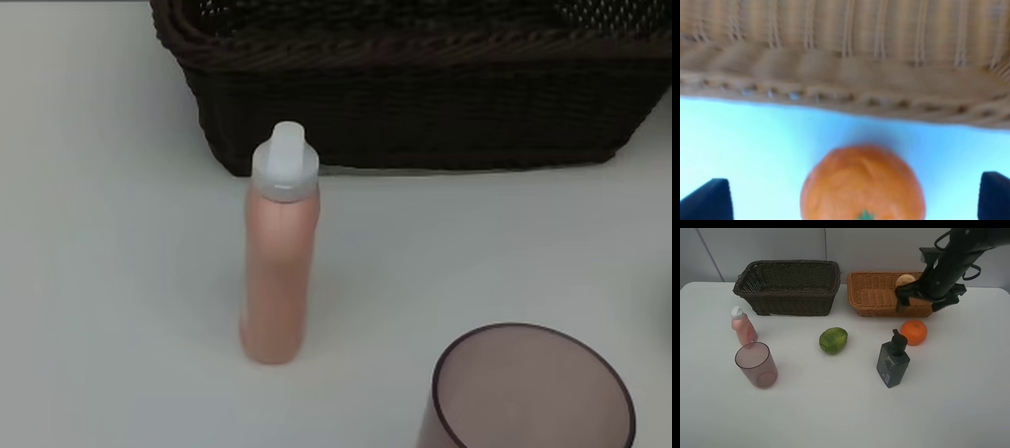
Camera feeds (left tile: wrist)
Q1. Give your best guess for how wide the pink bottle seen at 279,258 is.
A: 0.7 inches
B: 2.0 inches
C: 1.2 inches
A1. C

